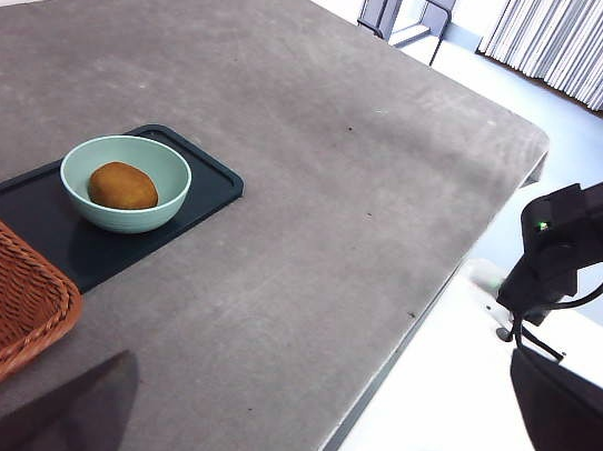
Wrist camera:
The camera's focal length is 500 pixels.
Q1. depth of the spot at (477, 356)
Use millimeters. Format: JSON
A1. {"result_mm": 522}

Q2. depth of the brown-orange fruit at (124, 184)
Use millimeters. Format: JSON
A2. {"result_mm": 525}

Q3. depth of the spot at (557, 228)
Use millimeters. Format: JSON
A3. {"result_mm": 483}

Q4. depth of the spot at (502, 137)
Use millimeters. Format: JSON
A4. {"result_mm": 910}

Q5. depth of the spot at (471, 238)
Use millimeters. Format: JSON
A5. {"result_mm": 671}

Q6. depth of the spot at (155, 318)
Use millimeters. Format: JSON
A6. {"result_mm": 473}

